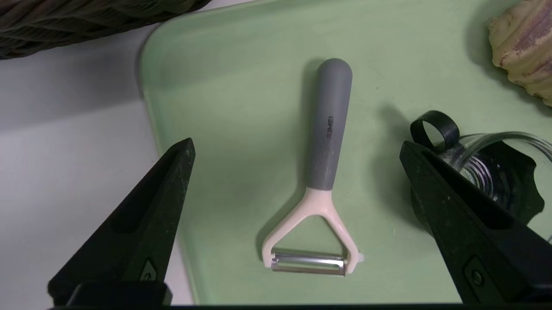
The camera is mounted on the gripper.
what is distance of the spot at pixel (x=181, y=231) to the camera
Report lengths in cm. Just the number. 19.3
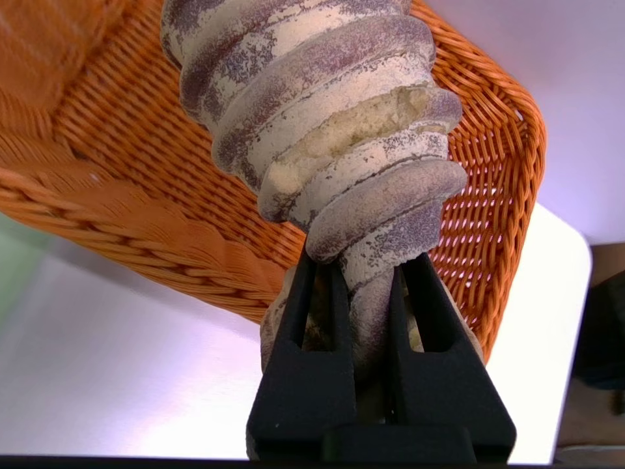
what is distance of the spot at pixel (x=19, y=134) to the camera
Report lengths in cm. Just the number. 19.7
